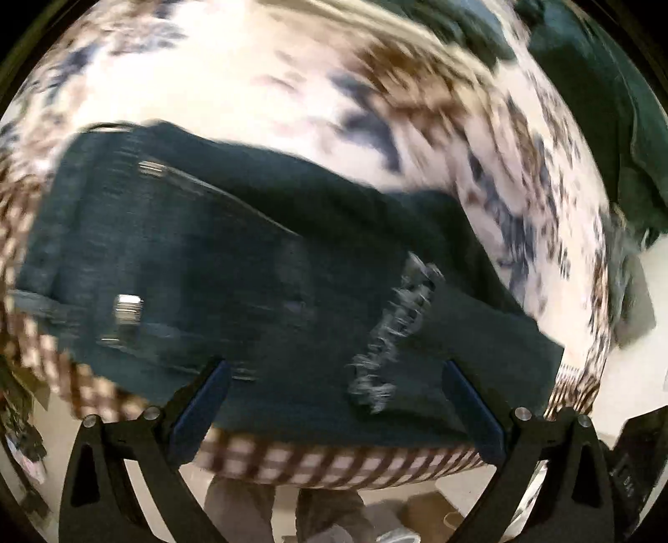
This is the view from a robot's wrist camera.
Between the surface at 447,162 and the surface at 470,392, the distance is 28.7 centimeters.
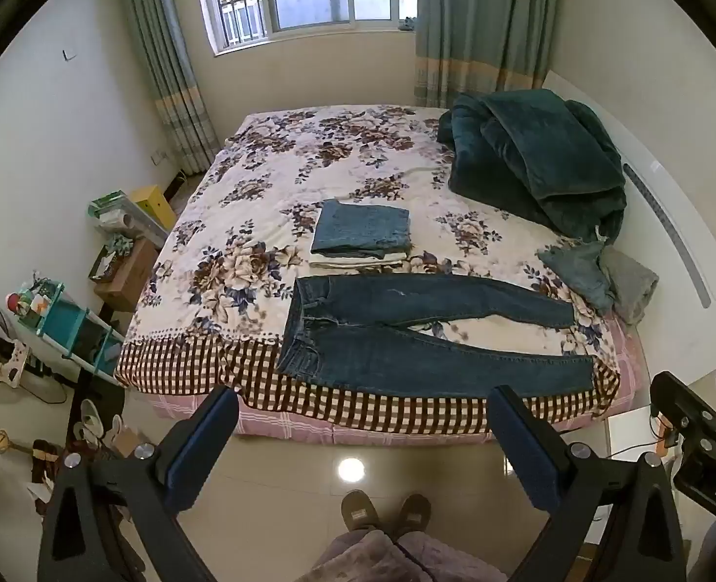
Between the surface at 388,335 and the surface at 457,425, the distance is 31.3 centimeters.
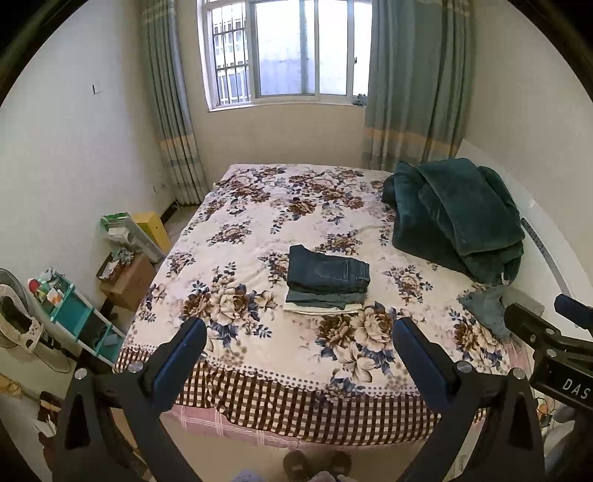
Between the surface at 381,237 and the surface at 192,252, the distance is 103.8 centimeters.
